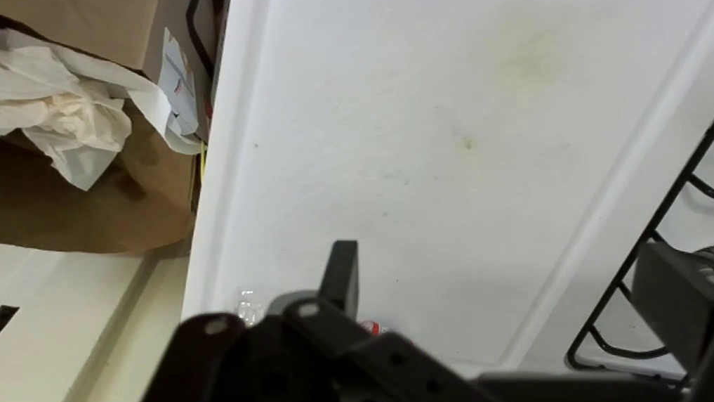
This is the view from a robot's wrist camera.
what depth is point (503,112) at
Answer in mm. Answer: 322 mm
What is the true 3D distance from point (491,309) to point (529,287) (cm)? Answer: 3.6 cm
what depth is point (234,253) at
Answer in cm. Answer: 37.8 cm
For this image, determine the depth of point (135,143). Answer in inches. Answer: 22.4 in
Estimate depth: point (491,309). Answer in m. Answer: 0.409 m
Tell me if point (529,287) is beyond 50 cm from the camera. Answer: no
